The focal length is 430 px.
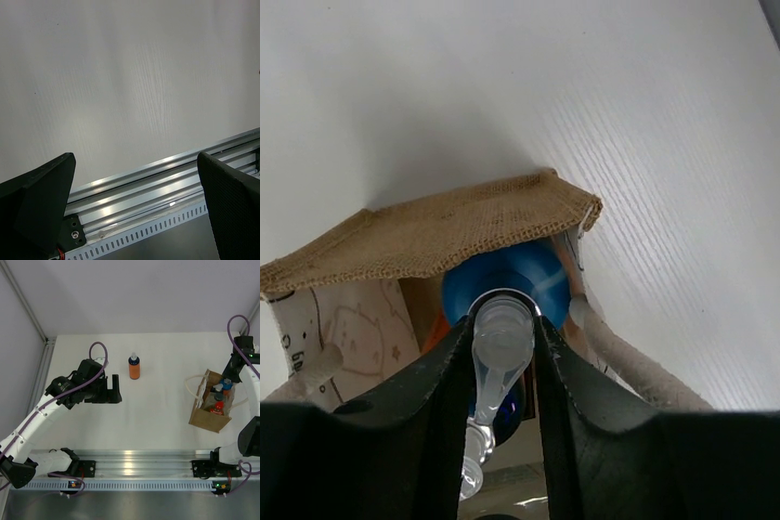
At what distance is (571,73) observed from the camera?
280mm

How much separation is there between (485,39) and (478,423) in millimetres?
234

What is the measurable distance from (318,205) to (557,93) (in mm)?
184

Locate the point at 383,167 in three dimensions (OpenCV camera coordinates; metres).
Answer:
(-0.095, -0.064, 0.293)

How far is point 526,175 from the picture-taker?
0.296 metres

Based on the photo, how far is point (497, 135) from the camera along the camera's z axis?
0.948 ft

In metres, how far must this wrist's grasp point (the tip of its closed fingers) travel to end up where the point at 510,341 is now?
0.012

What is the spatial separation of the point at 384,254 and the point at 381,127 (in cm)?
14.3

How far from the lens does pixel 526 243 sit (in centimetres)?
17.3

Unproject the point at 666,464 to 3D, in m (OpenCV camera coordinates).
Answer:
(0.011, 0.016, 0.032)

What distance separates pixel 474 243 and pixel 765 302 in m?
0.272

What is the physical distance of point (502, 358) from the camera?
0.137 m

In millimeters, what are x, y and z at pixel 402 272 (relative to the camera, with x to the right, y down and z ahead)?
(-43, 5, 155)

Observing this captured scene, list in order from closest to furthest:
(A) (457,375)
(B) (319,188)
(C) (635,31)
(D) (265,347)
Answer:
(A) (457,375) → (C) (635,31) → (B) (319,188) → (D) (265,347)

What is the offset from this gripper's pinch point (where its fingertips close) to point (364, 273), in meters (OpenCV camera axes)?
(-0.053, -0.016, 0.011)

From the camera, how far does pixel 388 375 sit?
255 mm

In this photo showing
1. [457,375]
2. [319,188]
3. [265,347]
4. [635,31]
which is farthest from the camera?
[265,347]

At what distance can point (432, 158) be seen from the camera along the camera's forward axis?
0.292 meters

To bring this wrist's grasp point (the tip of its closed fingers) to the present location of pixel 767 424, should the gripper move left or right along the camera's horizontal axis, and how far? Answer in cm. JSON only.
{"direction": "right", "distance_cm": 2.6}

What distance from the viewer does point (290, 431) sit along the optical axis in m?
0.033

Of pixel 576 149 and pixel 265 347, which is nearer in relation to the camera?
pixel 576 149

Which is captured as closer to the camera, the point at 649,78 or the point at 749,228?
the point at 649,78

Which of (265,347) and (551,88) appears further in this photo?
(265,347)

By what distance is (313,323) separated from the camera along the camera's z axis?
17.9cm

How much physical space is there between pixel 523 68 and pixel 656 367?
0.731 ft

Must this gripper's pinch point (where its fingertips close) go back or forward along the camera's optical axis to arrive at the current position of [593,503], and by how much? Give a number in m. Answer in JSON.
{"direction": "back", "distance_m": 0.092}

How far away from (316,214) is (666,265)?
25.8cm
